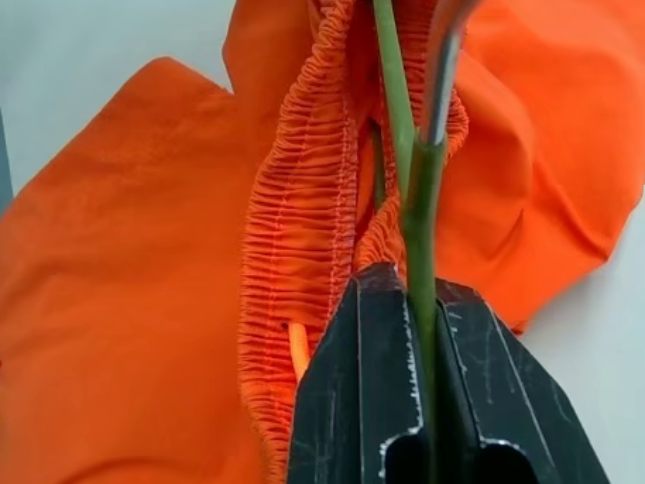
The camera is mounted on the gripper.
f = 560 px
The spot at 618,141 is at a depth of twenty-one centimetres.
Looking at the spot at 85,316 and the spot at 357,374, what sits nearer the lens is the spot at 357,374.
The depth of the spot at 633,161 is twenty-one centimetres.
